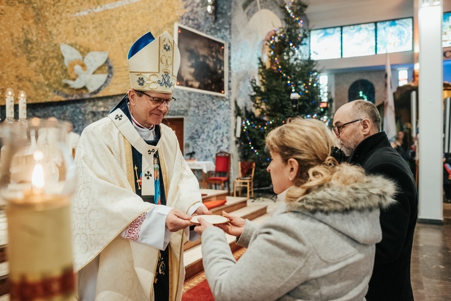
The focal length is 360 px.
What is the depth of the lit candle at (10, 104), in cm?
349.6
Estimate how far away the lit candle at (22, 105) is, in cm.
348.8
